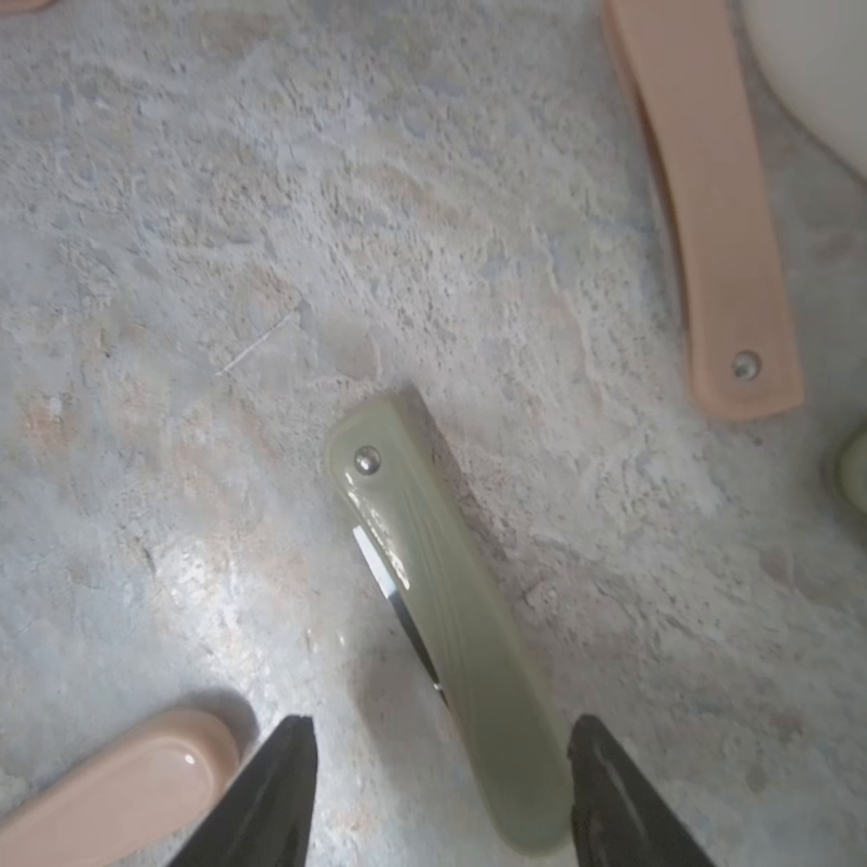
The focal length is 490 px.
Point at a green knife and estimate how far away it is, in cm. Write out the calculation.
Pixel: (411, 534)
Edges: (416, 647), (505, 604)
Size in pixels = sqrt((505 - 416)**2 + (647 - 604)**2) = 99 px
Physical size ~ 2.1 cm
Depth = focal length * physical size / size in pixels = 490 * 2.1 / 99 = 10.4 cm
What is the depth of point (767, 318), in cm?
10.3
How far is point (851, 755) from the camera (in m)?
0.113
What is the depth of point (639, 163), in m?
0.115
